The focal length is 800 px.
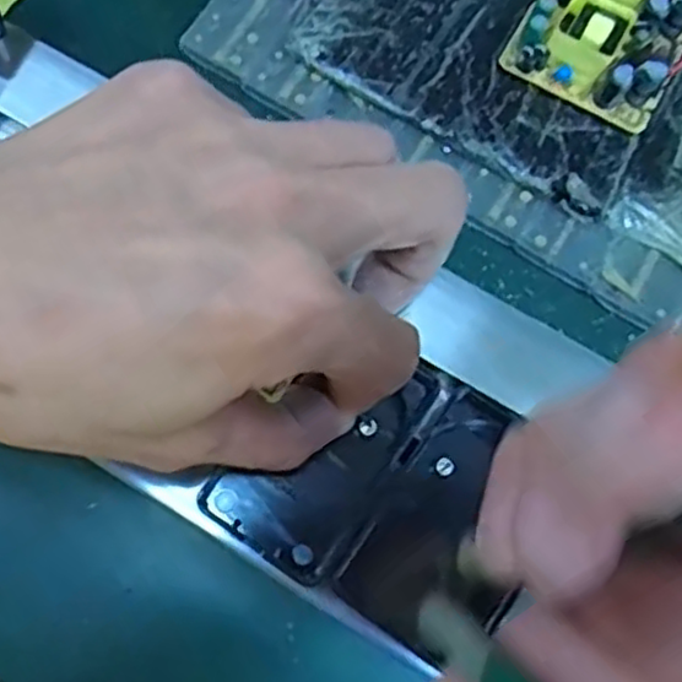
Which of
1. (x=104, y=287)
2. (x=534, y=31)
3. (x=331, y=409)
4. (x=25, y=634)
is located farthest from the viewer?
(x=534, y=31)

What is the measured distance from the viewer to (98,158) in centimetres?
17.0

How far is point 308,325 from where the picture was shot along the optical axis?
167 millimetres

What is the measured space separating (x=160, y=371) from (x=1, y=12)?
182 mm

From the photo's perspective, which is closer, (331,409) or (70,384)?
(70,384)

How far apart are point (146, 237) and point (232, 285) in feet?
0.069

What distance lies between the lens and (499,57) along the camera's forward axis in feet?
1.125

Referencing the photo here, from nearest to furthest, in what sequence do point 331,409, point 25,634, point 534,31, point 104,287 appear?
point 104,287 → point 331,409 → point 25,634 → point 534,31

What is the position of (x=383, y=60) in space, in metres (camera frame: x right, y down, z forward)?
(0.017, -0.118, 0.340)

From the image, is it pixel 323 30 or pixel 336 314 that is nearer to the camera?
pixel 336 314

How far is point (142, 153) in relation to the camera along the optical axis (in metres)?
0.172

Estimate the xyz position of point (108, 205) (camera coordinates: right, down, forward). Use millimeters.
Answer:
(-49, -29, 166)

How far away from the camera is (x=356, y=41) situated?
0.340 metres

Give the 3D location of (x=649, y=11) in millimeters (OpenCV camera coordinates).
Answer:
(122, -132, 334)

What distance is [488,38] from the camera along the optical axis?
0.346m

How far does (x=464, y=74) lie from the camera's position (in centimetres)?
34.0

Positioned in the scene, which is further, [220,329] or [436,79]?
[436,79]

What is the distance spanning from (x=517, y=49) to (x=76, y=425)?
0.253 meters

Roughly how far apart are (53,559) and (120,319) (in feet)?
0.572

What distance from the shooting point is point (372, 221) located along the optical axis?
0.633ft

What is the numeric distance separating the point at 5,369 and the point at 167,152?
58mm

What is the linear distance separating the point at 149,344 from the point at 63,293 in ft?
0.066

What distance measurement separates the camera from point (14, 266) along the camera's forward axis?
15.6cm
